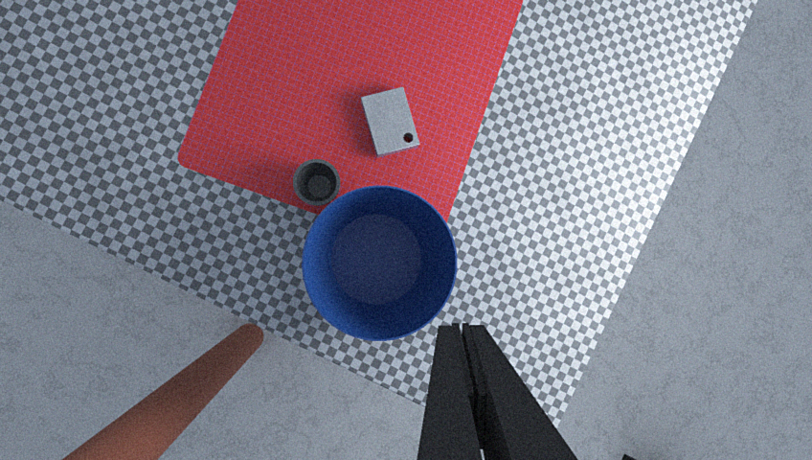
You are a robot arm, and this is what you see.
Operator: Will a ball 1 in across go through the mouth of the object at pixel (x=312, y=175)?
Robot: yes
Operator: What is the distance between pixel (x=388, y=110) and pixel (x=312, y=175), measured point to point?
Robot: 5 in
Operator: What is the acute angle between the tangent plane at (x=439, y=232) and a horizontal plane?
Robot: 81 degrees
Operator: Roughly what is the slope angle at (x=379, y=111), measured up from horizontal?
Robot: 0 degrees
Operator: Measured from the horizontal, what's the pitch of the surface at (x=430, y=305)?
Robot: 81 degrees
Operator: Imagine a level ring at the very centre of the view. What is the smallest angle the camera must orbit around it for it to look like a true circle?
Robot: 7 degrees
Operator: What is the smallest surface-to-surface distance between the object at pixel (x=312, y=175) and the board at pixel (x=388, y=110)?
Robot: 2 in
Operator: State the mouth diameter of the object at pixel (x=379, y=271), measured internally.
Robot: 7 in
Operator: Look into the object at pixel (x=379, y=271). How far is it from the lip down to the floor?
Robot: 4 in
